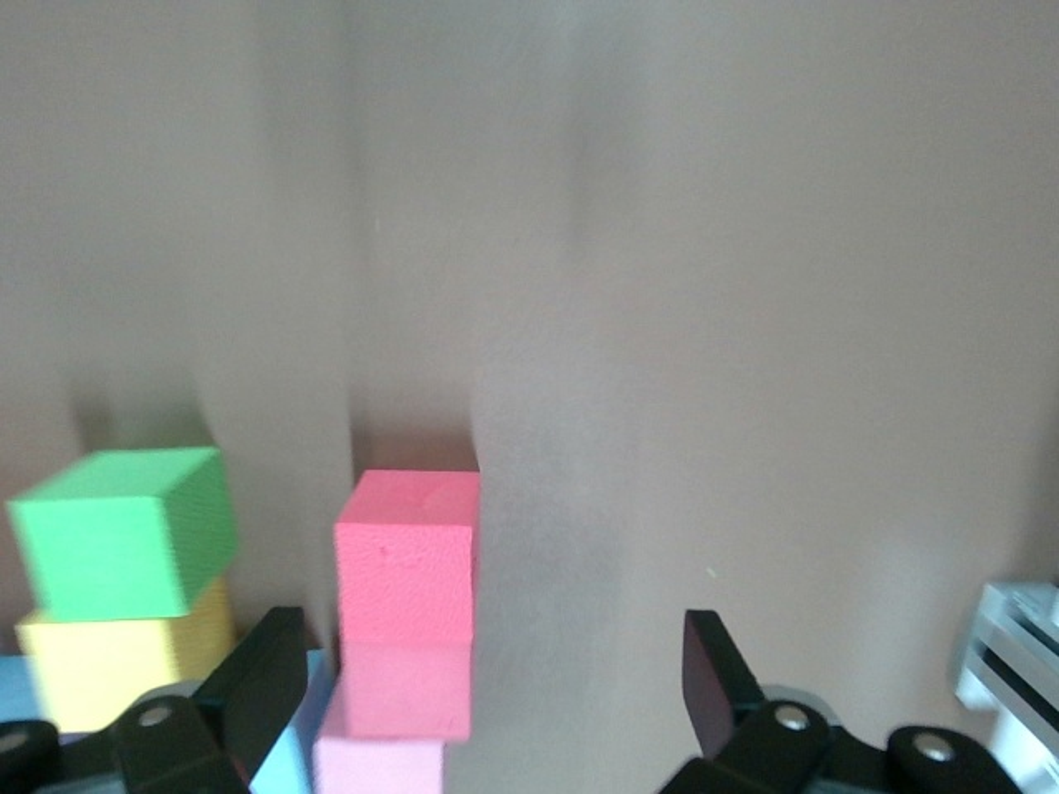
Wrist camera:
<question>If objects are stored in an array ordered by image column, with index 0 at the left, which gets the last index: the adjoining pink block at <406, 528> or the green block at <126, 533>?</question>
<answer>The adjoining pink block</answer>
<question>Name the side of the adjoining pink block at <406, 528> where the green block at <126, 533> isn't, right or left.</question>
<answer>Right</answer>
